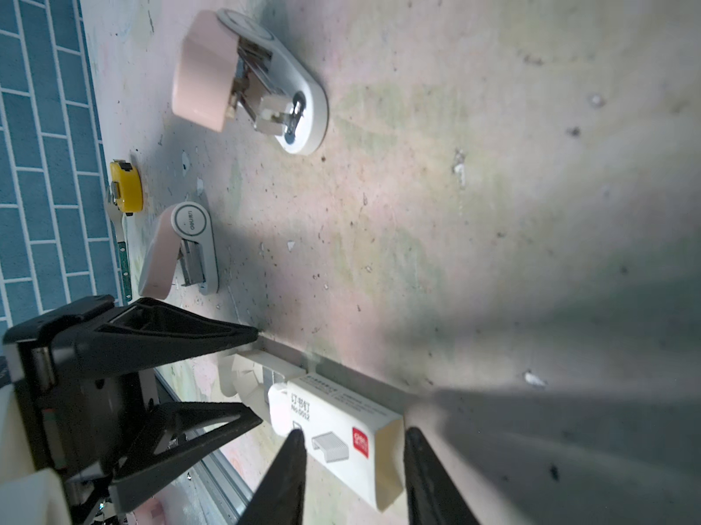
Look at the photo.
Query: Suppose the arm on whichever side of the frame is closer handles the stapler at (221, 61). Is that the right-side arm?
Result: no
Query: If the goal is to get the stapler farther from the photo's vertical midline, should I tap its left or right side?
Result: right
